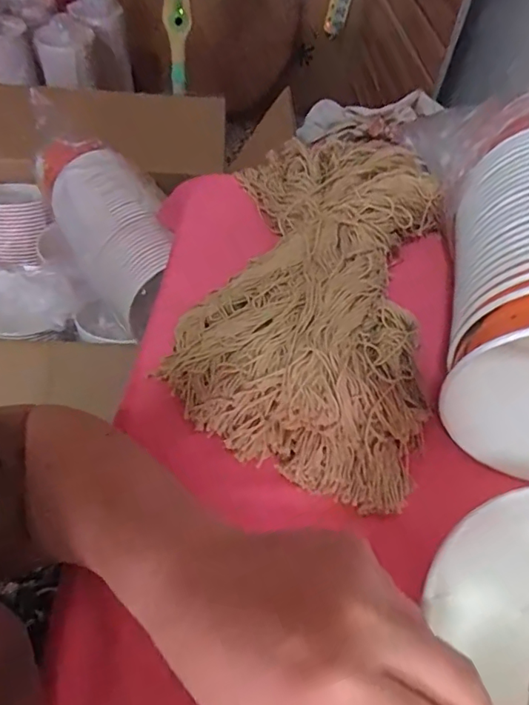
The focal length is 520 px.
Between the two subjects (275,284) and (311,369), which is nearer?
(311,369)

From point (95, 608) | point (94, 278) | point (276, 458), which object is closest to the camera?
point (95, 608)

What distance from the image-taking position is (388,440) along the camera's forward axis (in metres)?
0.384

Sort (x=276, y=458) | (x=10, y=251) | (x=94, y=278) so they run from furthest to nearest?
1. (x=10, y=251)
2. (x=94, y=278)
3. (x=276, y=458)

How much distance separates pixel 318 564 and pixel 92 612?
175 millimetres

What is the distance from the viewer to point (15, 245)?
1103 mm

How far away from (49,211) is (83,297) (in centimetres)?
26.9

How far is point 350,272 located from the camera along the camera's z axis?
425 millimetres

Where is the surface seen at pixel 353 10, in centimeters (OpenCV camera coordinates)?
(35.2, -136.0, 208.0)

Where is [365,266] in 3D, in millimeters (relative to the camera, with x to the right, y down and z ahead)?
(83, -71, 430)

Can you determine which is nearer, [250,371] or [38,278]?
[250,371]

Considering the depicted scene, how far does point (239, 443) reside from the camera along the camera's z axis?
15.35 inches

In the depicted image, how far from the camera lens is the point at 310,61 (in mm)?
2202

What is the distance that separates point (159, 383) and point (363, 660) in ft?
0.983

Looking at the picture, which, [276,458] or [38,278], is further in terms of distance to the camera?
[38,278]

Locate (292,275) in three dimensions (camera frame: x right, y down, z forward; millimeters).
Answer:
(23, -65, 441)

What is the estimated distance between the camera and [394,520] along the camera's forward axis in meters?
0.370

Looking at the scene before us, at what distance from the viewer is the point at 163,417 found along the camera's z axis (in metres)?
0.413

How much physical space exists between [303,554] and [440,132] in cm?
56.1

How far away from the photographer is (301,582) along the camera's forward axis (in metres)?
0.182

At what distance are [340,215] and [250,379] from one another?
185 mm

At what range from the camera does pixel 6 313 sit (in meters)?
0.918

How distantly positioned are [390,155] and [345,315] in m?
0.248
